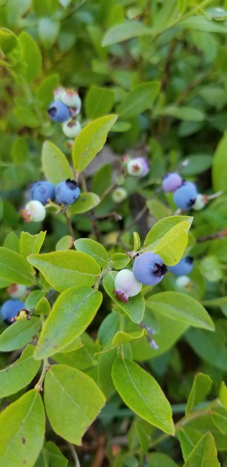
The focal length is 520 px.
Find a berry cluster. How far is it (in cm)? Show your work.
Position in the image: (48, 195)
Edge pixels: (21, 213), (76, 183)
Size in pixels = sqrt((76 - 21)**2 + (213 - 183)**2) = 63 px
True size ~ 2.1 cm
Distance from the camera = focal length * true size / size in pixels = 520 * 2.1 / 63 = 17.3 cm
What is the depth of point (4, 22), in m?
0.215
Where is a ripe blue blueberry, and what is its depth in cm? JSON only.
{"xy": [149, 268], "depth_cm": 13.2}
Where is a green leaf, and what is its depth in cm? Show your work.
Position in the image: (143, 394)
Edge pixels: (115, 360), (174, 433)
Size in pixels = sqrt((174 - 115)**2 + (433 - 360)**2) = 94 px
True size ~ 2.6 cm
Distance from the camera = focal length * true size / size in pixels = 520 * 2.6 / 94 = 14.4 cm
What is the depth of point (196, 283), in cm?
21.4
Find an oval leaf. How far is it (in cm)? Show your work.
Position in the image: (71, 401)
Edge pixels: (64, 365), (80, 444)
Size in pixels = sqrt((80 - 64)**2 + (444 - 365)**2) = 81 px
True size ~ 2.1 cm
Distance from the camera = focal length * true size / size in pixels = 520 * 2.1 / 81 = 13.5 cm
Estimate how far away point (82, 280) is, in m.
0.138
